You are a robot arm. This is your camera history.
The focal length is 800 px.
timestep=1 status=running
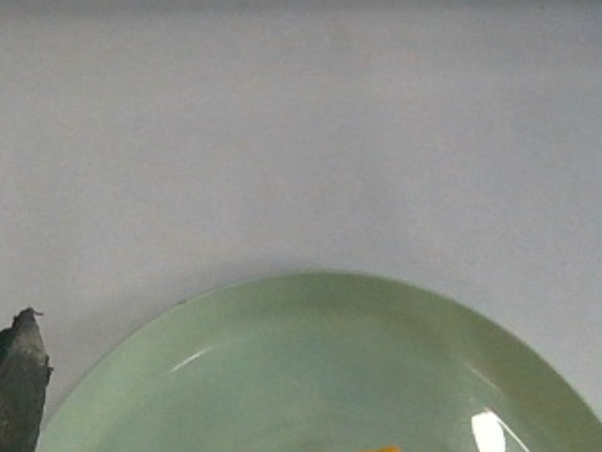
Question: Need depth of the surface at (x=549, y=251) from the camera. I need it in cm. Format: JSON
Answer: {"estimate_cm": 29.9}

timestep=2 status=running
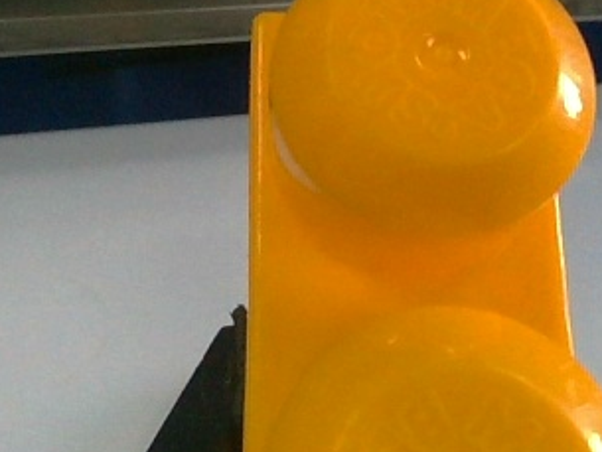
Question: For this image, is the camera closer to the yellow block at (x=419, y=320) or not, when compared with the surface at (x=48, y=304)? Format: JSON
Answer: {"estimate": true}

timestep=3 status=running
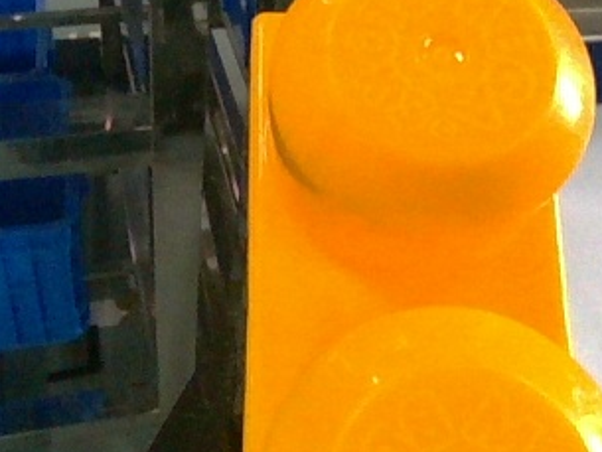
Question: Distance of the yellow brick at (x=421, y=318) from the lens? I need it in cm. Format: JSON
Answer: {"estimate_cm": 6.4}

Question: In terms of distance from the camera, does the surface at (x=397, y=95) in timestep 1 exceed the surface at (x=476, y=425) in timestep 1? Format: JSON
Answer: {"estimate": true}

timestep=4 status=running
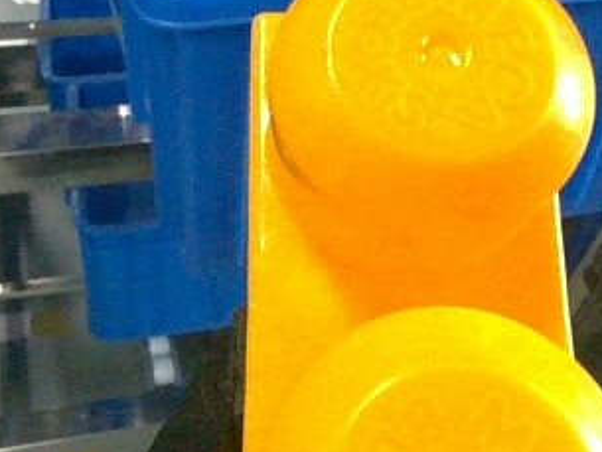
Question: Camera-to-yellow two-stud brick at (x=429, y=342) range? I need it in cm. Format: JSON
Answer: {"estimate_cm": 6.3}

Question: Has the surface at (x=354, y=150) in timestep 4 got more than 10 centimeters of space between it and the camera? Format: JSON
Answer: {"estimate": false}

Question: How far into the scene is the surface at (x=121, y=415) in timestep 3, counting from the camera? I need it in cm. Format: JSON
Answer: {"estimate_cm": 84.6}

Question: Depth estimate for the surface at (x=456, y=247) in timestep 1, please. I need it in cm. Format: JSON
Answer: {"estimate_cm": 29.2}

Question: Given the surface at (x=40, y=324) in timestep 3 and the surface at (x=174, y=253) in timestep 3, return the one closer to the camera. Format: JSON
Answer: {"estimate": "surface at (x=174, y=253) in timestep 3"}

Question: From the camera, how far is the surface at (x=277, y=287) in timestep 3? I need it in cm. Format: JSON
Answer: {"estimate_cm": 7.3}

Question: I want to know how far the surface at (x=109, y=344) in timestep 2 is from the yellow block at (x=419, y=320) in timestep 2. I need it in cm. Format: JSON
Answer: {"estimate_cm": 30.8}

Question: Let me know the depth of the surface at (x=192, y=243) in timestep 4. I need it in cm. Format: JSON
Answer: {"estimate_cm": 41.3}

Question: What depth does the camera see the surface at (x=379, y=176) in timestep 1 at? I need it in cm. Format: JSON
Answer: {"estimate_cm": 30.3}

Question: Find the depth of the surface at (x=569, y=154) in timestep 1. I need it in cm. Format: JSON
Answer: {"estimate_cm": 32.6}

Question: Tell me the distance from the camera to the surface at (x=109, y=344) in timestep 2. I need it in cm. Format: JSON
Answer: {"estimate_cm": 35.3}

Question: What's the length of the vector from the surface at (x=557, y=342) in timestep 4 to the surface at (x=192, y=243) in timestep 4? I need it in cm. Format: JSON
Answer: {"estimate_cm": 35.0}

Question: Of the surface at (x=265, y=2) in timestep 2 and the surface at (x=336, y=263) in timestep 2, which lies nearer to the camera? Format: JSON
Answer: {"estimate": "surface at (x=336, y=263) in timestep 2"}

